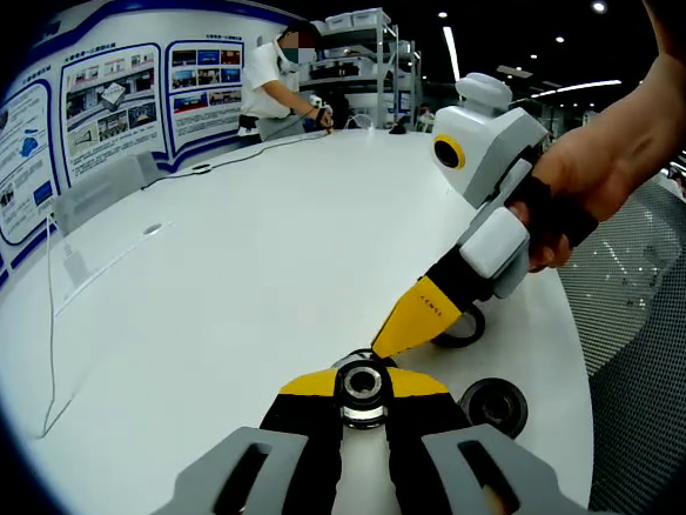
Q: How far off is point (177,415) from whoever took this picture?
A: About 0.111 metres
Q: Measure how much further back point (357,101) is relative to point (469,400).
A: About 2.270 metres
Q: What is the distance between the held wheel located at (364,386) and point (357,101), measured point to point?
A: About 2.878 metres
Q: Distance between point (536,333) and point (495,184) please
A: About 0.122 metres
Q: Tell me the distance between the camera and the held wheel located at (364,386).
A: About 0.122 metres
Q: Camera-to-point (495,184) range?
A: About 0.137 metres
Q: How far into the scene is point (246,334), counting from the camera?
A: About 0.172 metres
